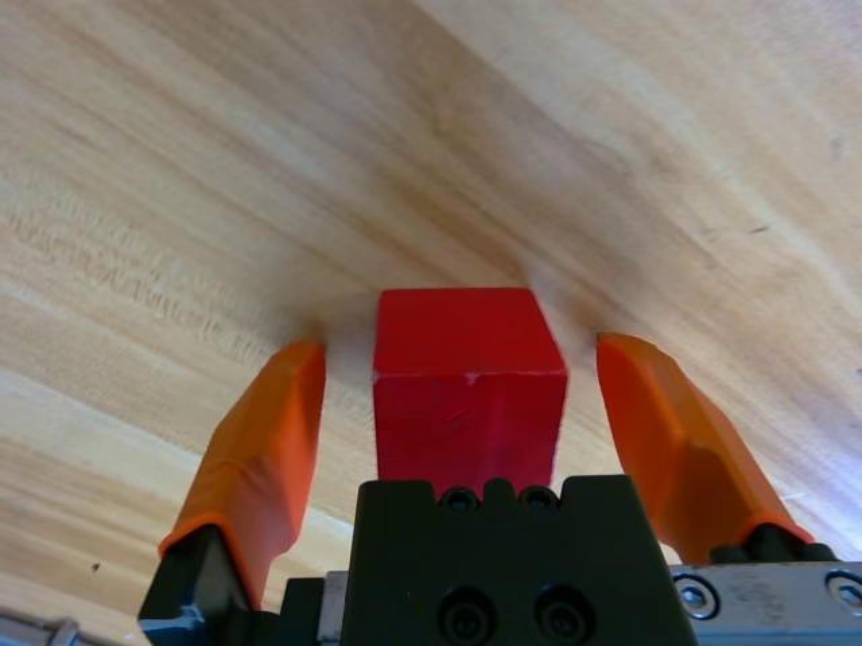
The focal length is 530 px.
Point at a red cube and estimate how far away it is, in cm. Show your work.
Pixel: (472, 376)
Edges: (375, 392), (565, 392)
Size in the image = 565 − 375 = 190 px
Actual size ≈ 3.9 cm
Depth = focal length × actual size / size in the image = 530 × 3.9 / 190 = 10.9 cm
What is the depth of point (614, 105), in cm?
11.8
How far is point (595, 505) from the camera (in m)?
0.07
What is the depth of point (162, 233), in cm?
13.0
